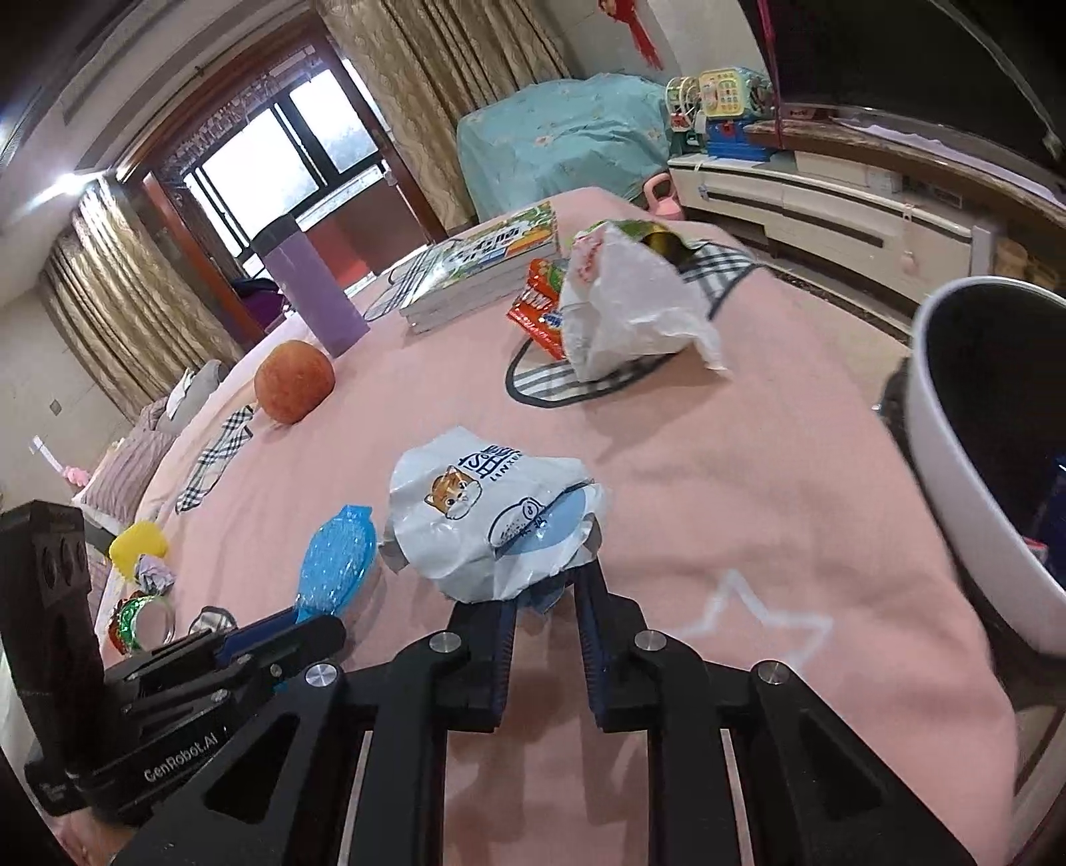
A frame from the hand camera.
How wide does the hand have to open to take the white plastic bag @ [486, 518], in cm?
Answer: 4.8 cm
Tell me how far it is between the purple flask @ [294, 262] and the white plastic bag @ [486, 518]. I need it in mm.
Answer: 452 mm
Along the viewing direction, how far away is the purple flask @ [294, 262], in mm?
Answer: 368 mm
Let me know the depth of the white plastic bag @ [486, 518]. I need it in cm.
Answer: 9.2 cm
